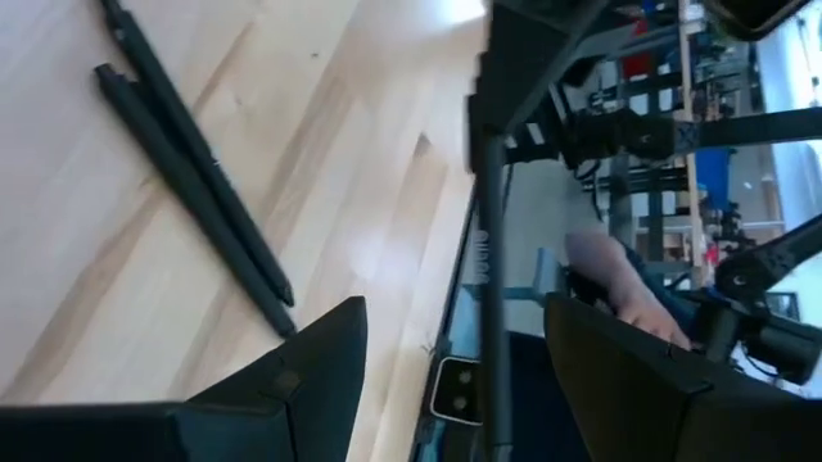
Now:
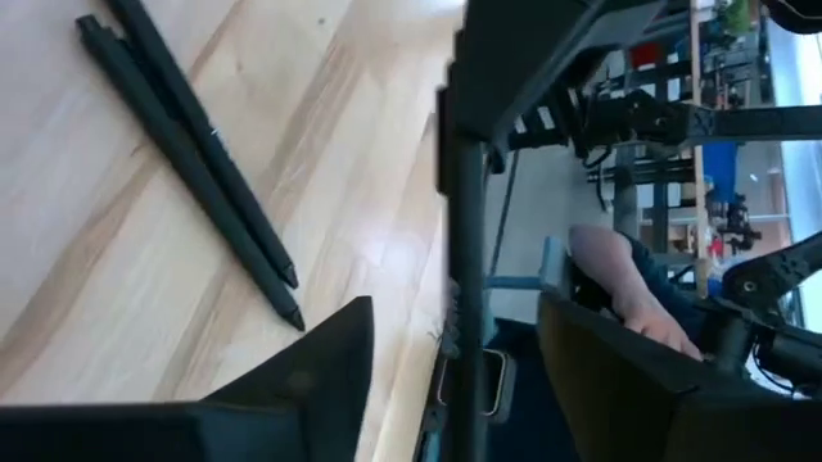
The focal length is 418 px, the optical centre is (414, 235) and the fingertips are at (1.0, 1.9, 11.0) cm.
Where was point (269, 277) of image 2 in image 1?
[266, 296]
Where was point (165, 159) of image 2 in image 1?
[170, 189]
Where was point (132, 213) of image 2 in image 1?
[141, 241]
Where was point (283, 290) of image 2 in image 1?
[279, 308]
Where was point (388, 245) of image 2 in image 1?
[381, 262]
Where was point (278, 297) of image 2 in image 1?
[275, 315]
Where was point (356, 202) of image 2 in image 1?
[349, 222]
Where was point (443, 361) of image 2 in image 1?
[437, 372]
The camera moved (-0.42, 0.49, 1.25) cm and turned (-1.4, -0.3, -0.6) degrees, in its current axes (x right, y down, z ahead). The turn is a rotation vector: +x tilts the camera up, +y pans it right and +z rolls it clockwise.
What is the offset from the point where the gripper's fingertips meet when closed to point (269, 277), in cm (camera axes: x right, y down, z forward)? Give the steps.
Same point in image 1: (266, 296)
Lens distortion: small
Without the rotation = (266, 296) rotated by (1.4, 0.3, 0.6) degrees = (268, 284)
Parallax in y = 284 - 277 = 7 px, too small to triangulate
Estimated depth ≈ 17.8 cm
Right of the camera = (x - centre x) · depth / focal length = (269 - 414) · 17.8 / 418 = -6.2 cm
Down from the camera = (y - centre y) · depth / focal length = (277 - 235) · 17.8 / 418 = 1.8 cm
From the fingertips = (right, down, depth) - fingertips = (-6.2, 1.8, 17.8) - (1.0, 1.9, 11.0) = (-7.2, -0.1, 6.8) cm
Between the fingers? no
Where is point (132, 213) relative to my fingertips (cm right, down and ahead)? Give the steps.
Same point in image 1: (141, 241)
Lens distortion: small
Without the rotation = (141, 241) rotated by (1.4, 0.3, 0.6) degrees = (144, 228)
Parallax in y = 228 - 213 = 15 px
Pixels from centre = 228 - 235 = -7 px
Depth = (focal length · move down - pixels from centre · move ahead) / parallax = (418 · 0.49 - (-7) · 1.25) / 15 = (204.82 - (-8.75)) / 15 = 213.57 / 15 = 14.2 cm
Right of the camera ≈ -9.7 cm
Down from the camera ≈ -0.8 cm
From the fingertips = (right, down, depth) - fingertips = (-9.7, -0.8, 14.2) - (1.0, 1.9, 11.0) = (-10.7, -2.7, 3.2) cm
Between the fingers? no
